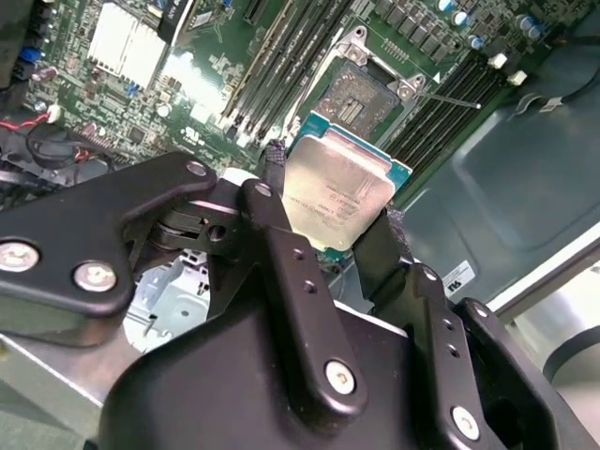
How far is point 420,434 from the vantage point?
6.6cm

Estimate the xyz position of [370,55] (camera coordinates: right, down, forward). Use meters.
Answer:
(0.051, -0.117, 0.259)

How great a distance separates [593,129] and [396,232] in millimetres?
152

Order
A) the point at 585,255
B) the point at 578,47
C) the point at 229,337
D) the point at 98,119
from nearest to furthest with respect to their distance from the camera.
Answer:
1. the point at 229,337
2. the point at 585,255
3. the point at 578,47
4. the point at 98,119

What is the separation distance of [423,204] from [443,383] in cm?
25.1

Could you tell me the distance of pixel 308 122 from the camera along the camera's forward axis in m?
0.14

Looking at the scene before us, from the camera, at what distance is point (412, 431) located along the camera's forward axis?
68 mm

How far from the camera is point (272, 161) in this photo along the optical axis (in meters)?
0.13

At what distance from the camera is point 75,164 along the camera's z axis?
308mm

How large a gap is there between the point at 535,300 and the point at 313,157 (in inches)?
5.51

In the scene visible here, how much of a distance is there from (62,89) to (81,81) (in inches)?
0.67

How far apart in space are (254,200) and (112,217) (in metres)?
0.04

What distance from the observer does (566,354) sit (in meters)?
0.32

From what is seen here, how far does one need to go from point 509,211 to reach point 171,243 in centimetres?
20.6

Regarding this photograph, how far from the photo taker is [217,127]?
297mm

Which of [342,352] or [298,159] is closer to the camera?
[342,352]

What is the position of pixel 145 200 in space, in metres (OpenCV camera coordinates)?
(-0.034, -0.005, 0.083)

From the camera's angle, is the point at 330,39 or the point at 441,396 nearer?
the point at 441,396

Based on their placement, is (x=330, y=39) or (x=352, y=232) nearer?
(x=352, y=232)

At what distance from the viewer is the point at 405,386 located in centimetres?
7.6

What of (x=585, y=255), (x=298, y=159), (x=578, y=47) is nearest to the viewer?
(x=298, y=159)

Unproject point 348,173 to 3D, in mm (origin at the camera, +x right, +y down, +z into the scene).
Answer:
(18, -18, 138)

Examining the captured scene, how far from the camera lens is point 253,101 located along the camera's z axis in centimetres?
28.0
